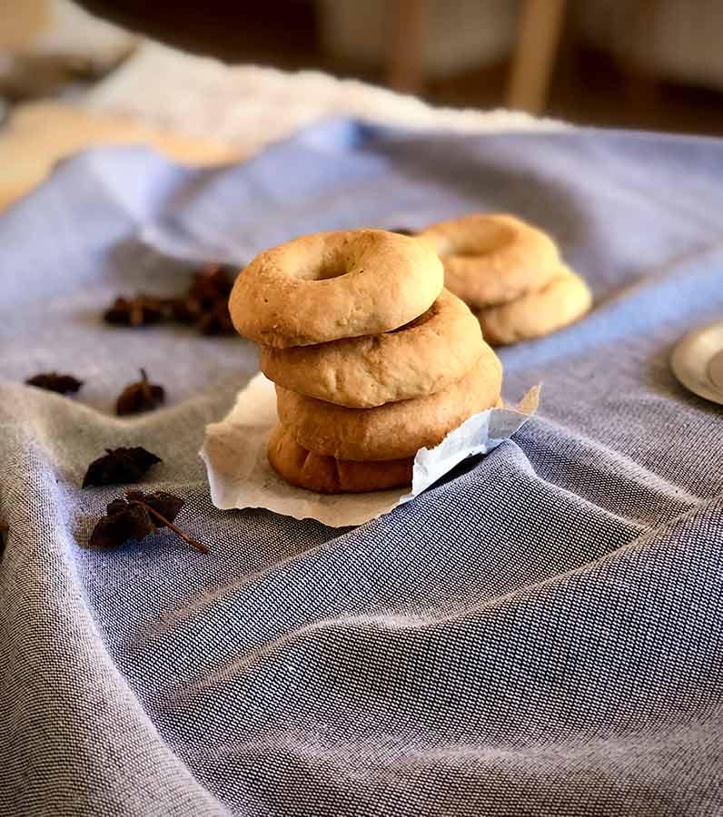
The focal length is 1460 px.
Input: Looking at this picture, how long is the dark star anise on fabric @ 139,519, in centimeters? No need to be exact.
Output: approximately 3 cm
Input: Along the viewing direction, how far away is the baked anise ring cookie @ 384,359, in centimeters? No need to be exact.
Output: approximately 46 cm
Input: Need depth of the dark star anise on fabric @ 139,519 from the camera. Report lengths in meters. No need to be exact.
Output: approximately 0.47 m
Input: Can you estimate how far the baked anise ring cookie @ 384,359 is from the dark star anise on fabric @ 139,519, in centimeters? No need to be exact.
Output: approximately 9 cm
